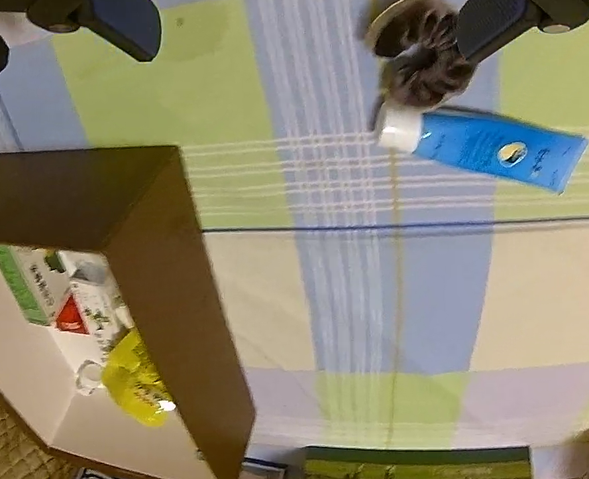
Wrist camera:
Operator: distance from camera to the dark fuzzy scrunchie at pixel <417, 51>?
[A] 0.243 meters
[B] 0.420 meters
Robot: [A]
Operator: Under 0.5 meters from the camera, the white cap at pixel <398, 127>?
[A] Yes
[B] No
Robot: [A]
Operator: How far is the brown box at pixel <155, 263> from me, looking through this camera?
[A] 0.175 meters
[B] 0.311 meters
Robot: [B]
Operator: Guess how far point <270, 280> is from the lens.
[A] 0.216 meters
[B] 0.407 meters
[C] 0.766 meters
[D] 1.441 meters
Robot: [B]
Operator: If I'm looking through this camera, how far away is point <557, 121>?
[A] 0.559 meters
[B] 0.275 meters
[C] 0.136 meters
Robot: [B]
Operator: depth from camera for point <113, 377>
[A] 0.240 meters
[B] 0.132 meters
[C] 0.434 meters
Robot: [C]
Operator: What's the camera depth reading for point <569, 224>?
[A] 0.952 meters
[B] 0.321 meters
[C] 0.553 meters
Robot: [B]
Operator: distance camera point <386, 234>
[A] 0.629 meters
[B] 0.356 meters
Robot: [B]
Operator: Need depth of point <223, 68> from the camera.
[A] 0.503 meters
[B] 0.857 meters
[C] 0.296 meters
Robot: [C]
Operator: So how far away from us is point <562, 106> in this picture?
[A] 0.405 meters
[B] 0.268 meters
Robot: [B]
